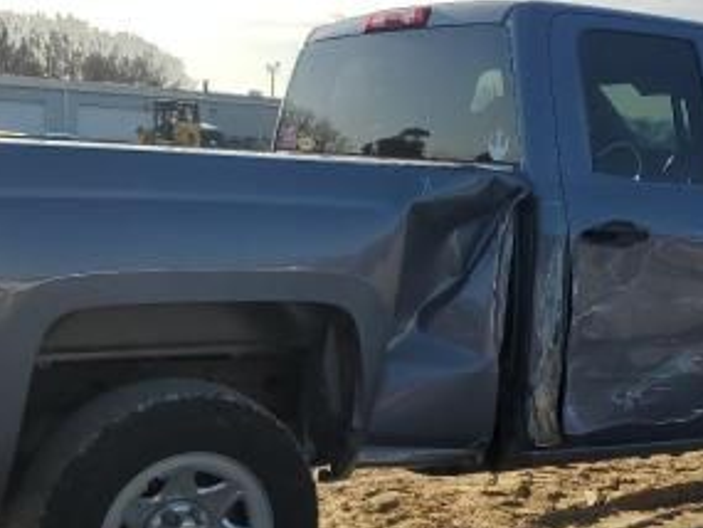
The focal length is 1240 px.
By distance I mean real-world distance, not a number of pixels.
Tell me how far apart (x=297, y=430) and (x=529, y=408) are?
767 millimetres

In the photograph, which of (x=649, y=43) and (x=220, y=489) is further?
(x=649, y=43)

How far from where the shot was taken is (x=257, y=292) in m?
3.45

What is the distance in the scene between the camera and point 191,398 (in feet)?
11.2

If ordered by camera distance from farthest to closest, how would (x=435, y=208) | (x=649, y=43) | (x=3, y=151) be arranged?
(x=649, y=43)
(x=435, y=208)
(x=3, y=151)

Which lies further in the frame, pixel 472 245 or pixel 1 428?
pixel 472 245

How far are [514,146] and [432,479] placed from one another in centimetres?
212

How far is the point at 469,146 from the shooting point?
438 cm

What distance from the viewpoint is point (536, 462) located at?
416 centimetres

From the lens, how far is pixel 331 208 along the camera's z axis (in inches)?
140

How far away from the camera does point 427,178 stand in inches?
147

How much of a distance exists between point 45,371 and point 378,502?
2.27 metres

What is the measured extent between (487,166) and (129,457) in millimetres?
1483

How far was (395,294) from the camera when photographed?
12.2ft

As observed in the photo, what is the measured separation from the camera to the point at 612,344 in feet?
13.6

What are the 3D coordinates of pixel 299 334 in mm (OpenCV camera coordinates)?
(-159, 217, 3793)

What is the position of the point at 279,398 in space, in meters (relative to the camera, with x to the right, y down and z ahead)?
(-0.24, 0.44, 4.06)

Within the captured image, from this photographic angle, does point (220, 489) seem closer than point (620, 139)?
Yes

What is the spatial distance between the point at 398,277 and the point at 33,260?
1.11 metres

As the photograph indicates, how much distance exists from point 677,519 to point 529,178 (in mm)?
2032

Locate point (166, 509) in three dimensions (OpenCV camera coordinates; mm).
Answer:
(-517, 686, 3427)

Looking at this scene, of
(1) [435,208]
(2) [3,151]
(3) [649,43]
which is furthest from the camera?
(3) [649,43]

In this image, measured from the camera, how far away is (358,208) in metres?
3.59
